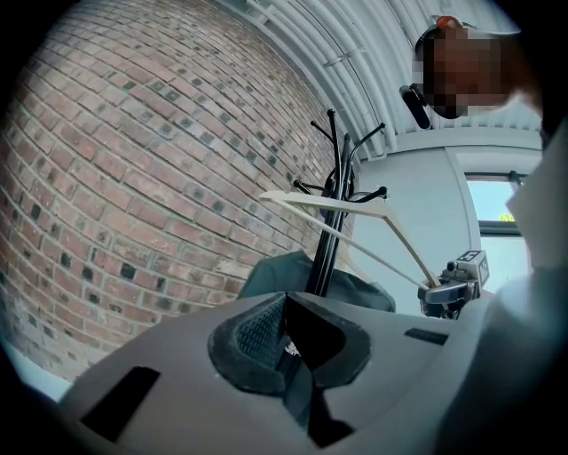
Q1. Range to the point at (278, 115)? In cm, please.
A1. Approximately 55.9 cm

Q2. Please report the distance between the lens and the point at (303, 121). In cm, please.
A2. Approximately 69.1 cm

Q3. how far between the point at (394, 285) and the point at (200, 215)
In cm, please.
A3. Approximately 130.7 cm

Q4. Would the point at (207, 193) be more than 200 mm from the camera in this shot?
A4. Yes

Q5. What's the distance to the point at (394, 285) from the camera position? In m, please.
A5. Approximately 0.826 m

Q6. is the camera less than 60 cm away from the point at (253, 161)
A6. Yes

